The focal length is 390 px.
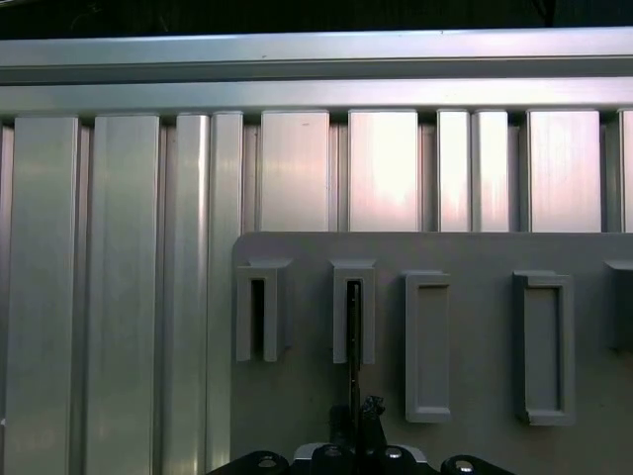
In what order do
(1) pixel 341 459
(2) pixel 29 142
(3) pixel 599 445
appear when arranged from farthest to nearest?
(2) pixel 29 142
(3) pixel 599 445
(1) pixel 341 459

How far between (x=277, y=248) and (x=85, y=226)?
0.091m

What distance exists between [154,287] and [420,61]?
0.156 m

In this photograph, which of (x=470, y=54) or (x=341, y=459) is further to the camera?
(x=470, y=54)

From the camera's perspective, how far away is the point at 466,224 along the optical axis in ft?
0.561

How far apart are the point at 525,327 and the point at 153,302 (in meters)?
0.158

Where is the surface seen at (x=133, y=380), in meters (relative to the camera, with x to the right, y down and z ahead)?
(-0.082, 0.062, 0.176)

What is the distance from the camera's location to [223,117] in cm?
17.7

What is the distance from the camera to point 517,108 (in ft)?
0.565

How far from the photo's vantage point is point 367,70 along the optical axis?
17.5 centimetres

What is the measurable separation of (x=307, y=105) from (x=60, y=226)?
4.96 inches

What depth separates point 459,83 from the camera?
0.567ft

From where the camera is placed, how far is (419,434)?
163 mm

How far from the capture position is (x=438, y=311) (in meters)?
0.156

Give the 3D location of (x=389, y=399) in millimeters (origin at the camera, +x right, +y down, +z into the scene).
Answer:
(31, 66, 164)

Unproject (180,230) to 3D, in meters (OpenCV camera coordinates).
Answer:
(-0.061, -0.006, 0.178)

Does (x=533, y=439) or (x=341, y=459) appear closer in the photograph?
(x=341, y=459)

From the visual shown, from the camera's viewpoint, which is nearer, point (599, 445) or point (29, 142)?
point (599, 445)

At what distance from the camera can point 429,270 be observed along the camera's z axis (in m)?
0.164

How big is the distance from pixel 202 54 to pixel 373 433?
0.171m

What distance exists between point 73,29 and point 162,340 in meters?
1.151

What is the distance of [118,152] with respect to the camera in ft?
0.588

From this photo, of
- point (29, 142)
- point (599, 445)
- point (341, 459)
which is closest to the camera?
point (341, 459)
